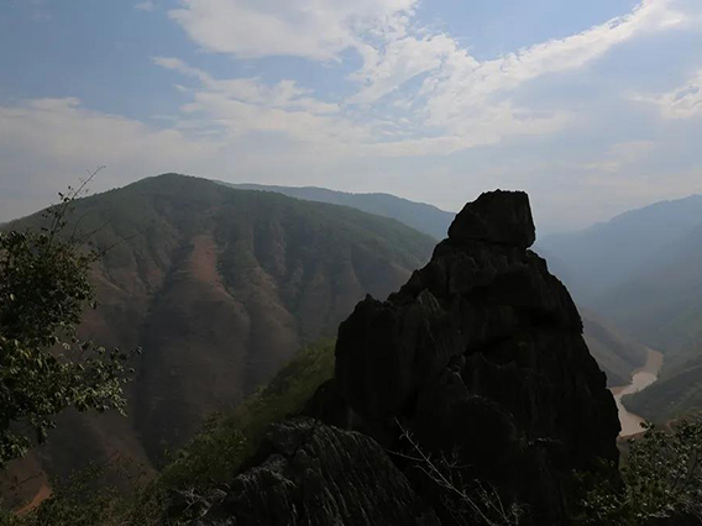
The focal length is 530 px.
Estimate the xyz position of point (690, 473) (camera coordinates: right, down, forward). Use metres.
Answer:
(9.64, 5.98, 14.78)

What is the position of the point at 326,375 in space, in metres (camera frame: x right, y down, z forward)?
(-2.37, 11.36, 53.34)

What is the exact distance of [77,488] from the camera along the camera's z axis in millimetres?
20100

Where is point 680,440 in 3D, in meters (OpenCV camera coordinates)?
(10.09, 5.43, 15.95)

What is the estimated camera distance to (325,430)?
14322 mm

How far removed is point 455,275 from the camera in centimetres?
2317

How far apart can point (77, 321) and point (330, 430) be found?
8.81 m

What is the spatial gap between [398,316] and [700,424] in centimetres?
1028

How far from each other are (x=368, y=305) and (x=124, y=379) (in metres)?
8.75

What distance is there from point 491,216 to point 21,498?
67.6 meters

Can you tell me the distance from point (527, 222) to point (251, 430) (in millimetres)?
28555

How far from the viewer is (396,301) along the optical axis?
70.2 feet

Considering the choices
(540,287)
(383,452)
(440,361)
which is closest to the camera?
(383,452)

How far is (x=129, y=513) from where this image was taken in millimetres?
22306

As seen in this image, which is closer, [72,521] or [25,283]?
[25,283]

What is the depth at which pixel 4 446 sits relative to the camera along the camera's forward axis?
12.9 meters

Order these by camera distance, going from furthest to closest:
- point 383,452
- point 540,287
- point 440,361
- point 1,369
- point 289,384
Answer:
point 289,384
point 540,287
point 440,361
point 383,452
point 1,369

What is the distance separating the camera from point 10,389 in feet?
39.3

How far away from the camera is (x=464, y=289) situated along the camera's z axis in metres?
23.1

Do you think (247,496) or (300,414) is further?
(300,414)

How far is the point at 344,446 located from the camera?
46.4 ft

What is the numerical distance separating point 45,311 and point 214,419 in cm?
1828

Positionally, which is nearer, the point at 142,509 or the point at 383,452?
the point at 383,452
